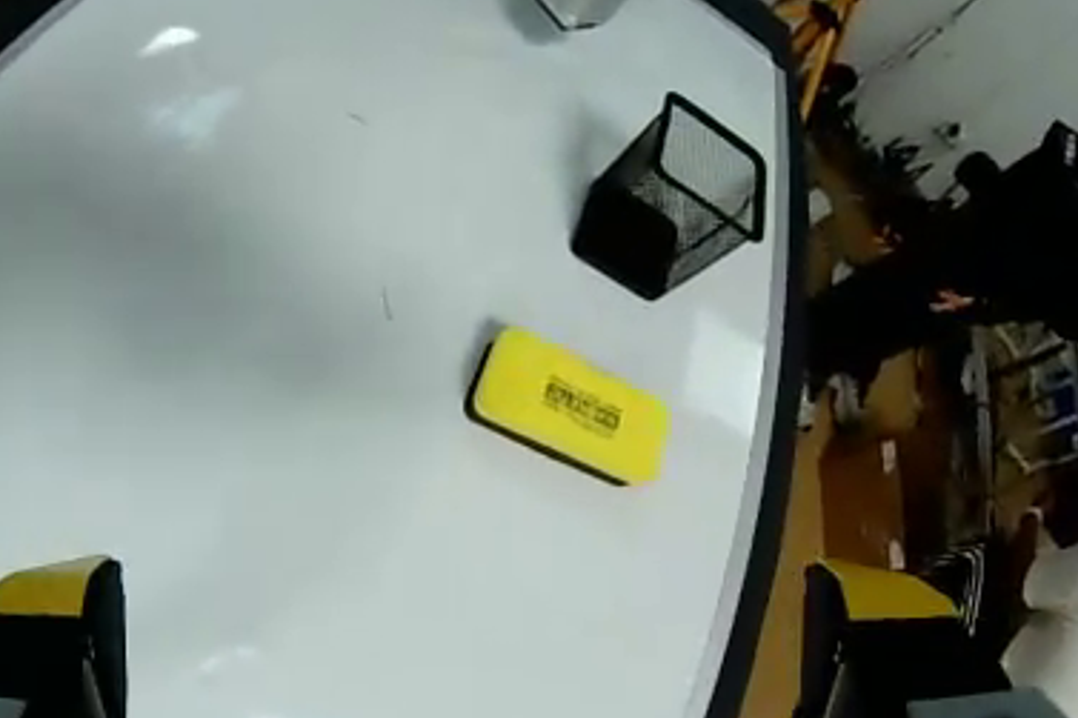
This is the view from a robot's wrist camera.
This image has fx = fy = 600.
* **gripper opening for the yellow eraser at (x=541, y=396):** 5 centimetres
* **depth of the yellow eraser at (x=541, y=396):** 30 centimetres
